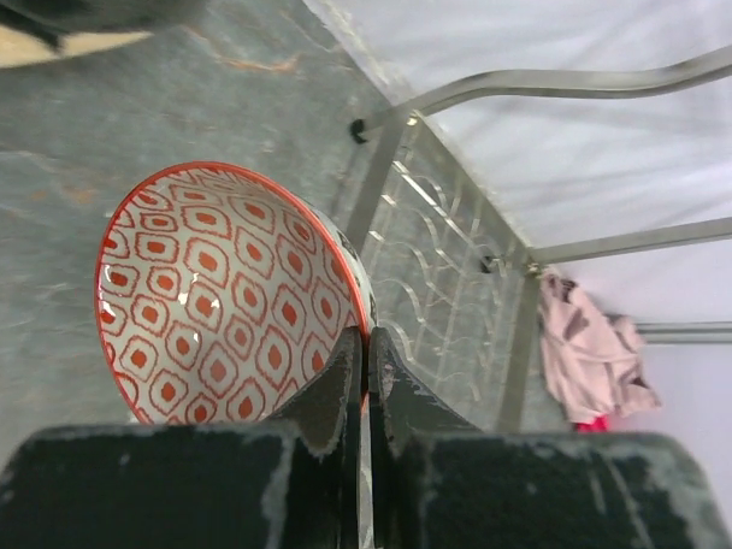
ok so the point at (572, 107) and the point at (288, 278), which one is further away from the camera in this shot It's the point at (572, 107).
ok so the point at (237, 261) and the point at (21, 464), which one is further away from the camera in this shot It's the point at (237, 261).
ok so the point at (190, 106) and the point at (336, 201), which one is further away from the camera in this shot It's the point at (336, 201).
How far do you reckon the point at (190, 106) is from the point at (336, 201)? approx 14.8 centimeters
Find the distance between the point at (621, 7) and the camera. 35.8 centimeters.
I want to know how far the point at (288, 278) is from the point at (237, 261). That's roughly 2.1 centimeters.
